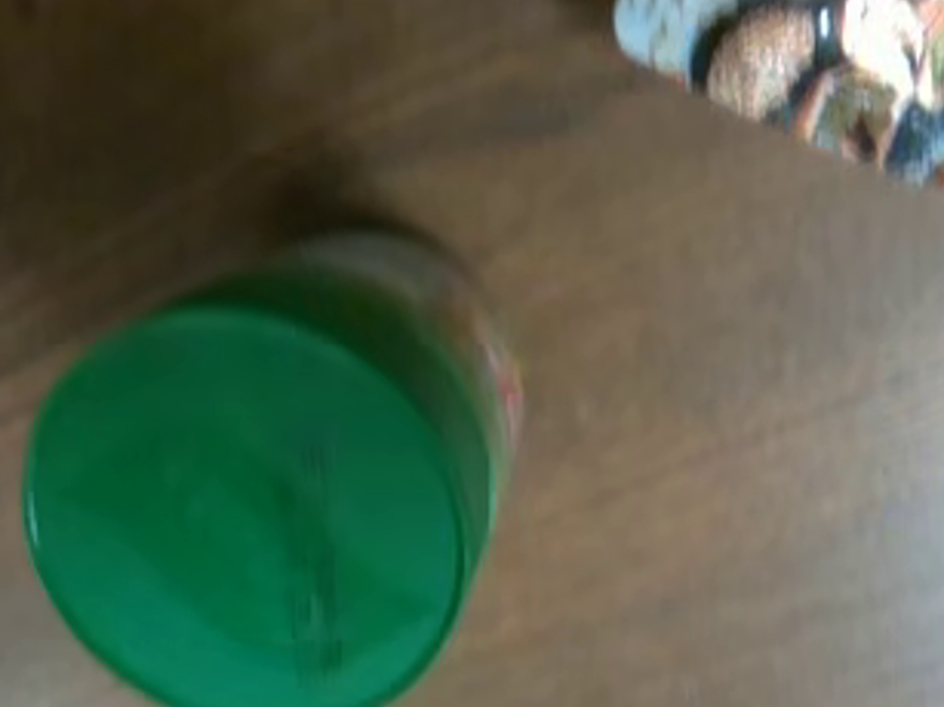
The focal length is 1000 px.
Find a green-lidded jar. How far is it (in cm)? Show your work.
Position in the image: (275, 441)
Opposite edges: (191, 297), (390, 696)
Size in the image = sqrt((390 - 191)^2 + (696 - 297)^2) = 446 px
True size ≈ 6.2 cm
Distance from the camera = focal length * true size / size in the image = 1000 * 6.2 / 446 = 13.9 cm
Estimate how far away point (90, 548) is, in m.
0.14
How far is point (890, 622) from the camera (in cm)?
22.2
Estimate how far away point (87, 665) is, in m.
0.26
